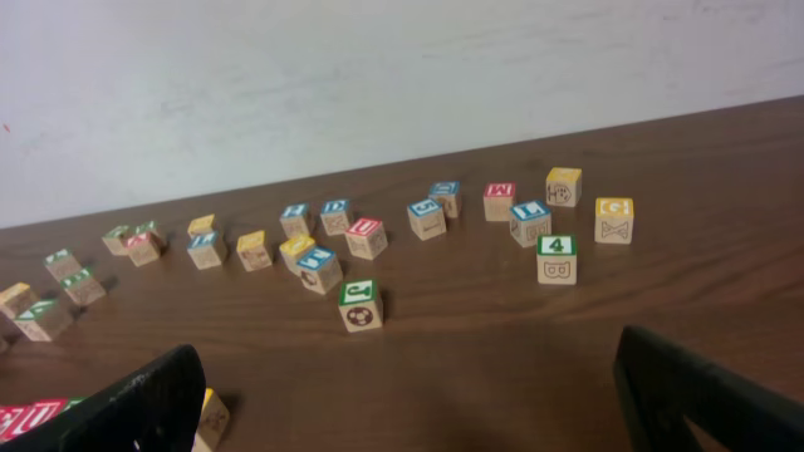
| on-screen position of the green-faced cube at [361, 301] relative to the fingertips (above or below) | above |
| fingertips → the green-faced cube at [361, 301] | 235 millimeters |
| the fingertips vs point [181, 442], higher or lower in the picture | higher |
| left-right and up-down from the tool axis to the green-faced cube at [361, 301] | 31 millimeters left; 121 millimeters down |
